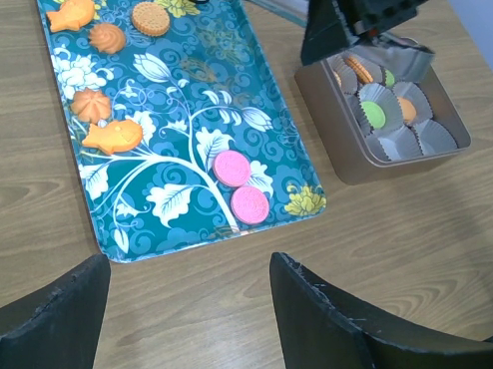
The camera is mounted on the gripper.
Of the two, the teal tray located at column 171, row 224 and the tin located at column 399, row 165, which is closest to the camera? The teal tray, it seems.
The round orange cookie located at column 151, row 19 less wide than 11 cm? Yes
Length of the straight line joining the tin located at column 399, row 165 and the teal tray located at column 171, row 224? 28.2 cm
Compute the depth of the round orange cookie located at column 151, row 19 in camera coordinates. 46.7 cm, roughly.
